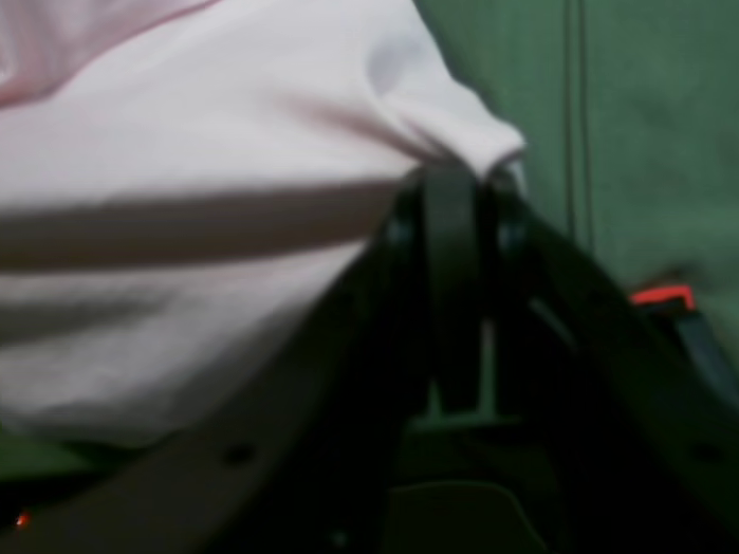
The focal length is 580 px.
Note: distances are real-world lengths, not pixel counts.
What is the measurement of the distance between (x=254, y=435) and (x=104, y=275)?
0.446 ft

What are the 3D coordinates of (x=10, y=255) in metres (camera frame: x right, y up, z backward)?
(-0.101, 0.007, -0.188)

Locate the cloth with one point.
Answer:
(118,136)

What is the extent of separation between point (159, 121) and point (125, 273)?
0.047 metres

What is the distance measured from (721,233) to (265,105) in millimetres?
184

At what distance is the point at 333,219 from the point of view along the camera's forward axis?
16.9cm

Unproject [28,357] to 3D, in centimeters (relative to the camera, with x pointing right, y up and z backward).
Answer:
(-9.8, -2.3, -19.3)

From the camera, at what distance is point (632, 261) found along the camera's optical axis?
0.721 feet

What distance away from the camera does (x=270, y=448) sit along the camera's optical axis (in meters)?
0.064

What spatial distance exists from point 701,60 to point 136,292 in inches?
9.36

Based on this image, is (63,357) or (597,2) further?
(597,2)

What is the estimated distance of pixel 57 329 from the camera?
7.48 inches

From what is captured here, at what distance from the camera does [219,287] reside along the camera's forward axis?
0.590 ft

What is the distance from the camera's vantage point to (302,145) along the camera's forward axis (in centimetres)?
17.0

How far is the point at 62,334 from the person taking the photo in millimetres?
190

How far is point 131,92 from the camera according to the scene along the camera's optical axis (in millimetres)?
197

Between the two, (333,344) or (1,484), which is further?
(1,484)

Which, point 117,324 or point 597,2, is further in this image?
point 597,2
